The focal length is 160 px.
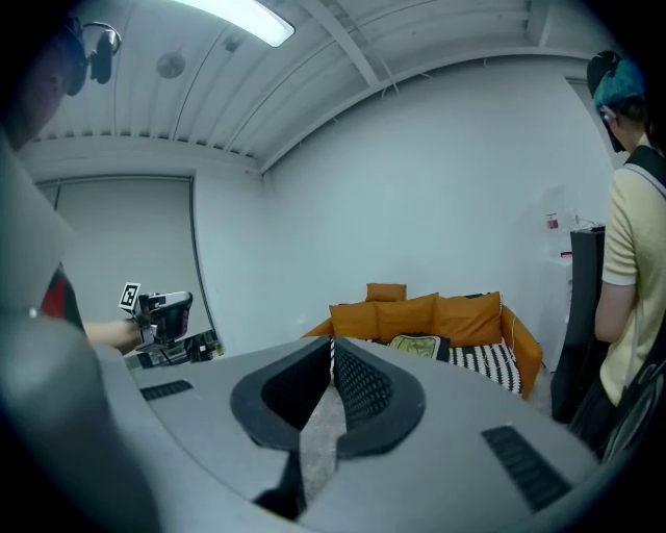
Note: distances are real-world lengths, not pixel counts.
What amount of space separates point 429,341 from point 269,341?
163.1cm

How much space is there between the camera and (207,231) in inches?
50.98

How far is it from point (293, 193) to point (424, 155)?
1.335 meters

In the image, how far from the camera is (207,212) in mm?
1304

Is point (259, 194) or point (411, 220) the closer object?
point (411, 220)

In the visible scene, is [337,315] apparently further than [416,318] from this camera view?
Yes

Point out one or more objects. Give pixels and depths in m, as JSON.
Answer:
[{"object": "sofa", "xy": [457, 318], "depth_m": 0.777}, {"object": "backpack", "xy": [417, 344], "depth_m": 0.745}]

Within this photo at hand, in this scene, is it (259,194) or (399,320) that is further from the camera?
(259,194)

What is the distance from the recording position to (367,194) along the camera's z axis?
123.2 centimetres

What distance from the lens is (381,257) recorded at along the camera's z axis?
124.0 cm

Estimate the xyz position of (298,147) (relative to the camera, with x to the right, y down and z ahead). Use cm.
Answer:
(-43.4, -136.8, 156.0)

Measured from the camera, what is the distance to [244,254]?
5.193 feet

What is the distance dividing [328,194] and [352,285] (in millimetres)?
895

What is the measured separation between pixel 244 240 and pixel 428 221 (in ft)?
5.858

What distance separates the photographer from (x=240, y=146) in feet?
4.480

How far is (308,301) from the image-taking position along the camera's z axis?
5.584 ft

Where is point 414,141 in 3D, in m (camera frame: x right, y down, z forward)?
(0.613, -0.955, 0.954)

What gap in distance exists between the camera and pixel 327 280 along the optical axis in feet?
5.067
